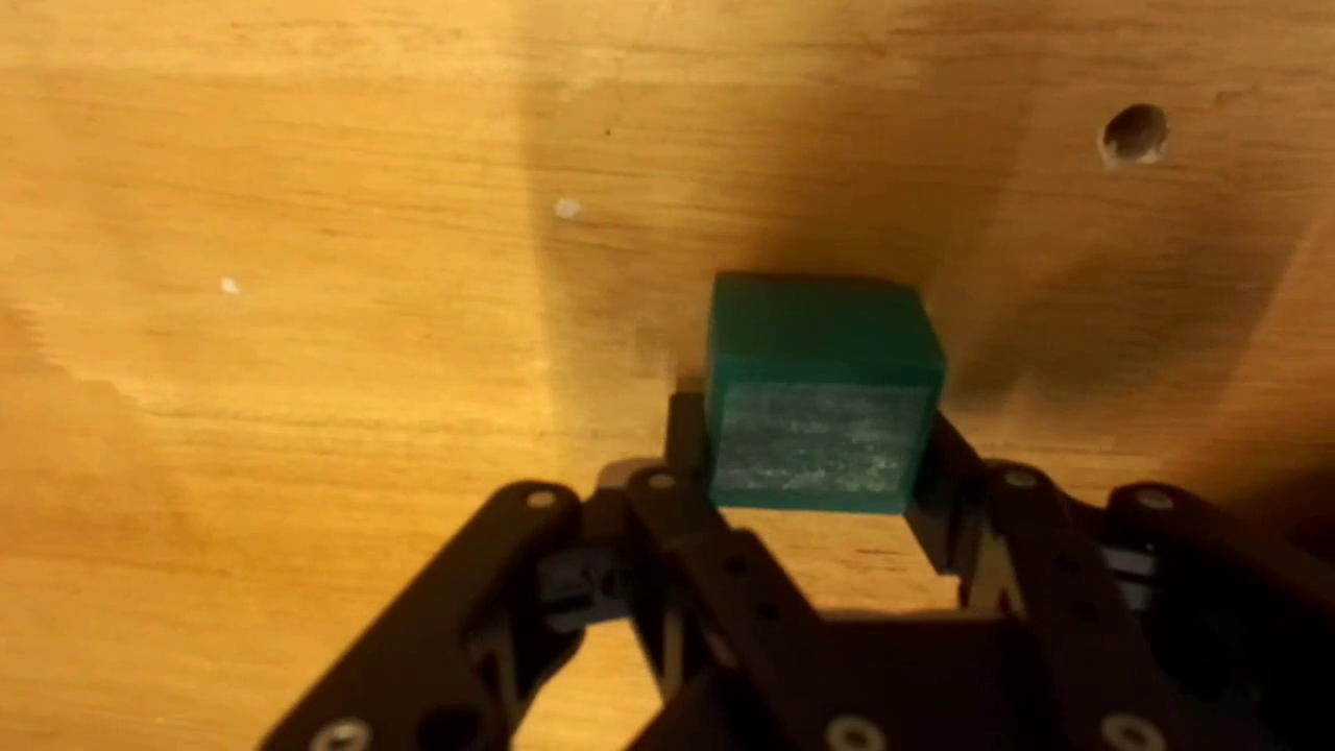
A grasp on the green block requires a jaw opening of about 4.0 cm.
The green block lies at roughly 13.1 cm from the camera.
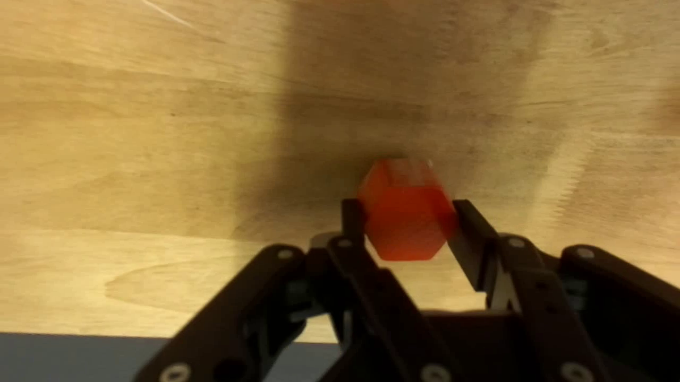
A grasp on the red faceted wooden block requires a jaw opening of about 3.3 cm.
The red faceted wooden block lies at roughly 14.8 cm from the camera.
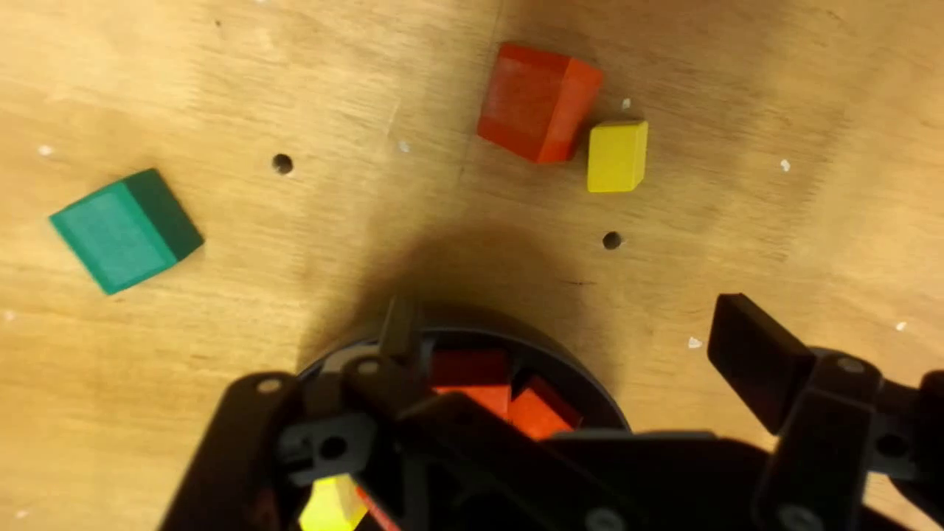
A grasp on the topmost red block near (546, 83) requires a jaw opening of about 4.2 cm.
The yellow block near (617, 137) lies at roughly 22.7 cm from the camera.
